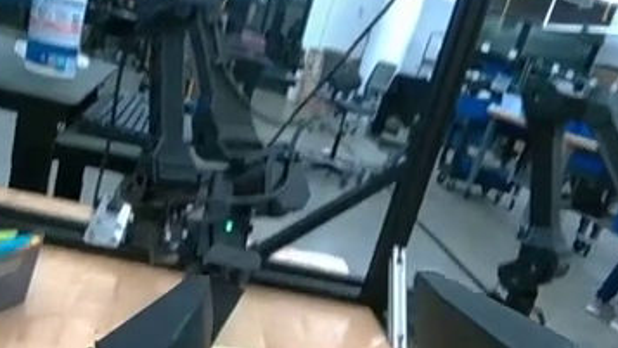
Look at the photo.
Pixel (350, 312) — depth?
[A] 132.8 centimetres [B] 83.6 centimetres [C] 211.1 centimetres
[B] 83.6 centimetres
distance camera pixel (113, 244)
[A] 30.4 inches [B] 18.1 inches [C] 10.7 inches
[A] 30.4 inches
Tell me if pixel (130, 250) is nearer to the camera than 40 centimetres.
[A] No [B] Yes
[A] No
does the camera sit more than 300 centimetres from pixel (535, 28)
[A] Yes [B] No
[A] Yes
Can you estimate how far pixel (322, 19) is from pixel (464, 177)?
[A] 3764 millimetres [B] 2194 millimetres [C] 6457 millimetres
[B] 2194 millimetres
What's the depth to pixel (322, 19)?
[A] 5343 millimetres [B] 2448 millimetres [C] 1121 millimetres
[A] 5343 millimetres
